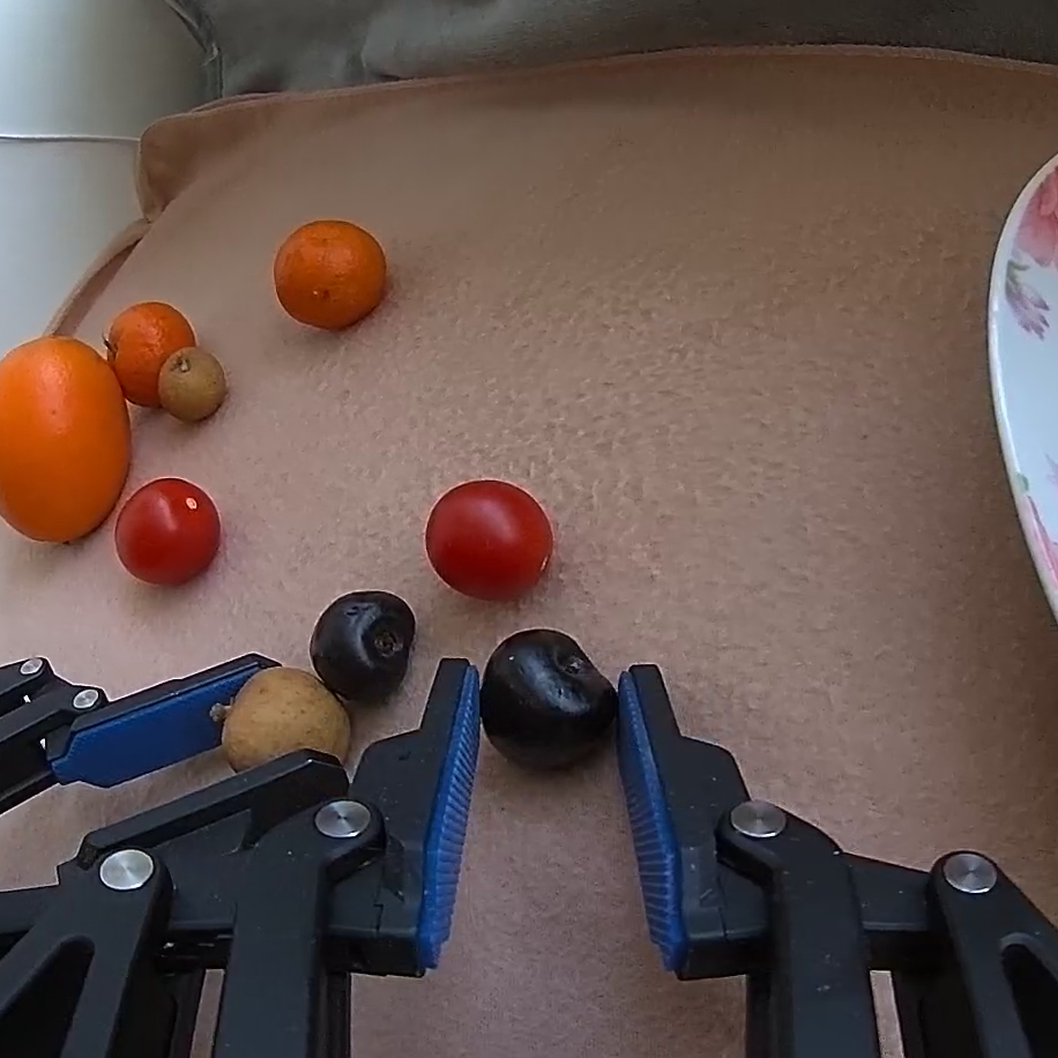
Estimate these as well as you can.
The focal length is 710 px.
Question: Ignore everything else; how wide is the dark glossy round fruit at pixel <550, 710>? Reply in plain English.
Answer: Best guess: 0.023m.

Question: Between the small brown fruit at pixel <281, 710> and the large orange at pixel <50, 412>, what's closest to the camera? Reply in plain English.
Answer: The small brown fruit is nearer the lens.

